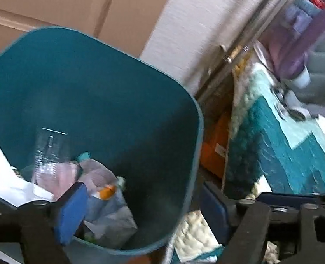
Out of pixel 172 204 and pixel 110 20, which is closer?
pixel 172 204

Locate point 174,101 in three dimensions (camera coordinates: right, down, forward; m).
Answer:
(0.015, -0.037, 0.348)

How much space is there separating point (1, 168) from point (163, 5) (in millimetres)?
488

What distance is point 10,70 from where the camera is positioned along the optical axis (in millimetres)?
288

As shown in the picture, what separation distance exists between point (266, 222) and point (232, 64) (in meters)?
0.627

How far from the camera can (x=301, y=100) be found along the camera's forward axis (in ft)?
1.917

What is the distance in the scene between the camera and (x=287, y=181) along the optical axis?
17.41 inches

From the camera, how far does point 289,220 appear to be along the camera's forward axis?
0.299ft

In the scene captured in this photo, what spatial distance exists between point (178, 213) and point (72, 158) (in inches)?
10.71

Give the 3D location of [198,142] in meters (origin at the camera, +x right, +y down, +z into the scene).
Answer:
(0.037, 0.011, 0.294)

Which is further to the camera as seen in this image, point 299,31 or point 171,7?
point 171,7

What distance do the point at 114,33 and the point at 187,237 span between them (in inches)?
19.71

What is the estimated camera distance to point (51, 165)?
1.405 feet

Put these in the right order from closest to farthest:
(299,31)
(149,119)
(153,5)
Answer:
1. (149,119)
2. (299,31)
3. (153,5)

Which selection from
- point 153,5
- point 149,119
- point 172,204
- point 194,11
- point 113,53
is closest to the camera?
point 172,204

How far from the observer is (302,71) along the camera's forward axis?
1.761 feet

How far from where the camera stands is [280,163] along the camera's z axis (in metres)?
0.460

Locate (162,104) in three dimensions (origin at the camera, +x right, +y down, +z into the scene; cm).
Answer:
(0.0, -3.4, 36.0)

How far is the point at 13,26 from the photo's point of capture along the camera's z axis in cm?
63.3

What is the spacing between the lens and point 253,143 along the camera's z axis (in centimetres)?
47.9

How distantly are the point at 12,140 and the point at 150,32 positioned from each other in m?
0.433

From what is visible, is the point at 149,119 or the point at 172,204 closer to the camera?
the point at 172,204

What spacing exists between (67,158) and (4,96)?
180 mm
